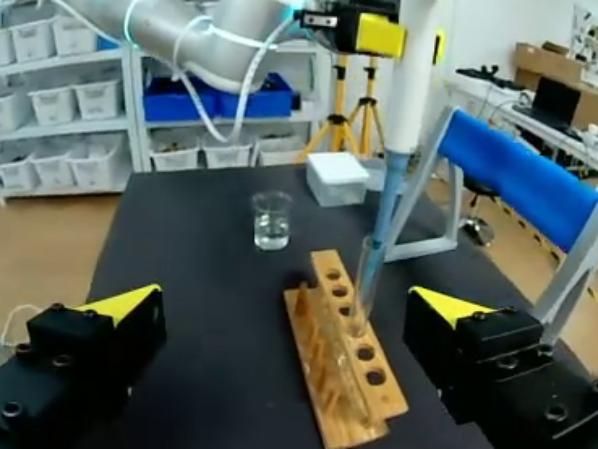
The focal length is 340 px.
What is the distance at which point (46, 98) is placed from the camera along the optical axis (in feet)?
4.974

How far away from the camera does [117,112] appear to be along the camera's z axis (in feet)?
5.863

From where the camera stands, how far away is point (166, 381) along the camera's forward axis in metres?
0.360

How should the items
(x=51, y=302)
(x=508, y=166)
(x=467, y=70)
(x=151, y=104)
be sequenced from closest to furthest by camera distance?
(x=508, y=166) < (x=51, y=302) < (x=151, y=104) < (x=467, y=70)

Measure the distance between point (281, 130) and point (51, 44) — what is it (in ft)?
5.531

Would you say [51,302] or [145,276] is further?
[51,302]

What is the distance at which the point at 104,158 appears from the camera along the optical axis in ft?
5.810

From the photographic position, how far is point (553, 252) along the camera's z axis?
1.798 metres

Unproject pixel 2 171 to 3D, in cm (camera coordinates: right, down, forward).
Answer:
(-194.9, -25.9, 160.3)

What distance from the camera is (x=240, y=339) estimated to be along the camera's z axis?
1.404 feet

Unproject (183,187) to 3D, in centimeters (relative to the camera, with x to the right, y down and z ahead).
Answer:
(-26.1, -8.0, 74.2)

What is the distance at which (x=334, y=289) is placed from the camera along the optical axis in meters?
0.406

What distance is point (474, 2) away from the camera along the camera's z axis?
88.05 inches

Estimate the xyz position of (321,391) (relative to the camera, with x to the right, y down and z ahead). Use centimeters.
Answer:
(2.6, 18.6, 34.7)

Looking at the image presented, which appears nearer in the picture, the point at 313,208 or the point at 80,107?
the point at 313,208

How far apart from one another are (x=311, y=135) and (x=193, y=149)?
0.902 meters

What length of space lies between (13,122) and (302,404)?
7.498 ft

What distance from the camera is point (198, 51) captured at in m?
0.406

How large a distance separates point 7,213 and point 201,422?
2.382 meters

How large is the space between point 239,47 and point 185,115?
148.0cm

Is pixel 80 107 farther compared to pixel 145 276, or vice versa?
pixel 80 107

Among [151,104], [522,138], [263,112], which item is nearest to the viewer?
[151,104]

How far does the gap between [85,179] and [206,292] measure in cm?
181.7
